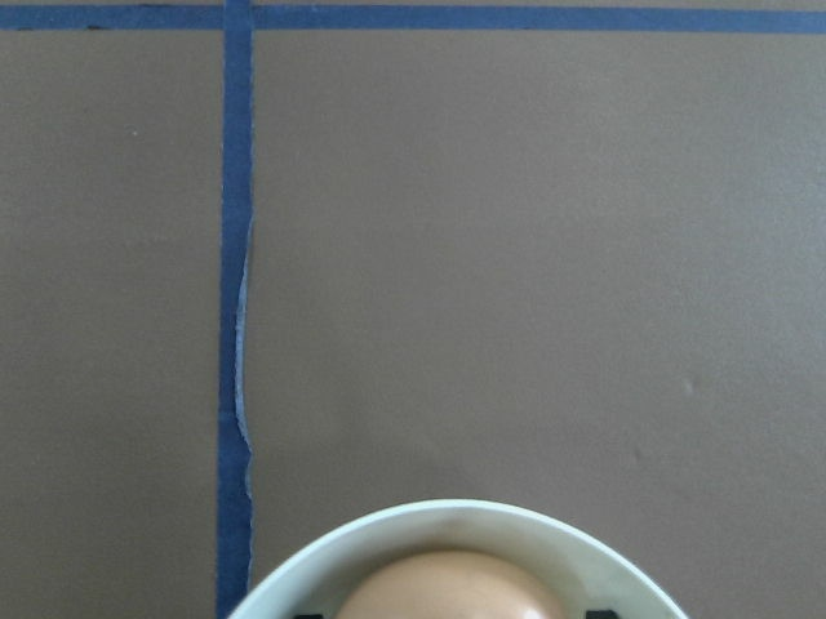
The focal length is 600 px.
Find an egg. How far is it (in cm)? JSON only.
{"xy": [445, 583], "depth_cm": 14.6}
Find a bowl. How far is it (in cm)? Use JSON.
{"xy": [589, 577], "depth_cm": 16.5}
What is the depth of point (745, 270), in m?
0.21
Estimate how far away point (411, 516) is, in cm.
15.4
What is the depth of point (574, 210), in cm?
20.5
